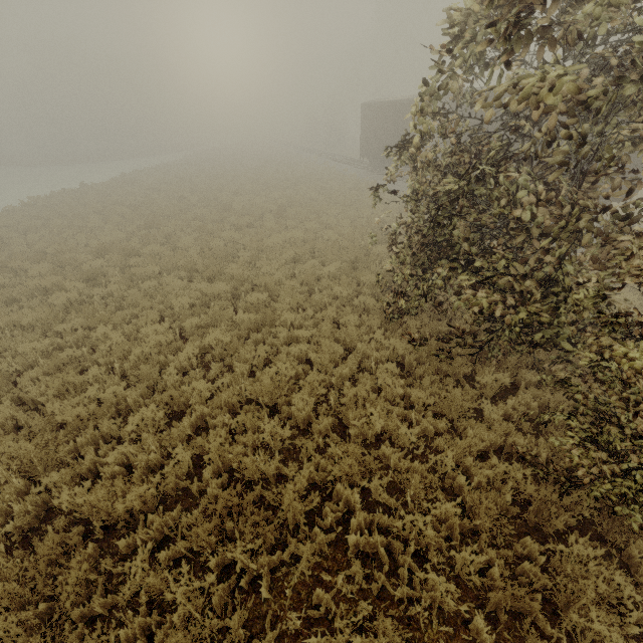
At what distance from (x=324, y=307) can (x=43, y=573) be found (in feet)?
23.5

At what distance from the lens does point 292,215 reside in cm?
1692

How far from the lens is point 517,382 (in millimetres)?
6582

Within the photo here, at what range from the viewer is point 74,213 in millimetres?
17844

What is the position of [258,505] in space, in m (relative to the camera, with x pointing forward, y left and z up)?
(4.77, 0.93, -2.74)

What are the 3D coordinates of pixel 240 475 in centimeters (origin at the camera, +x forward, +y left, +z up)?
(519, 130, -249)

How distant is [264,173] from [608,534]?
31209mm

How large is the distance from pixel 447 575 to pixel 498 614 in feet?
1.93

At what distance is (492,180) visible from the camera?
4.83 m

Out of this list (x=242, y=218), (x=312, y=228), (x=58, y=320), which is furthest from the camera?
(x=242, y=218)

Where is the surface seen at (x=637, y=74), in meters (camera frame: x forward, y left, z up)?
(3.62, -3.56, 2.78)

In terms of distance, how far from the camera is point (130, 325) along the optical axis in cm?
832

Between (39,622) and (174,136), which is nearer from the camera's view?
(39,622)

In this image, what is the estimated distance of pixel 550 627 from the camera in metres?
3.40

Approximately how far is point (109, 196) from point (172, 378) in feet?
77.7

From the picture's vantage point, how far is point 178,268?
39.5ft

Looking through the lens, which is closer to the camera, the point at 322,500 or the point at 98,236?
the point at 322,500

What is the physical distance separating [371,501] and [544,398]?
153 inches

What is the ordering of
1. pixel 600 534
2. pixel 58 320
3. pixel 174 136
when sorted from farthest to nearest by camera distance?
1. pixel 174 136
2. pixel 58 320
3. pixel 600 534
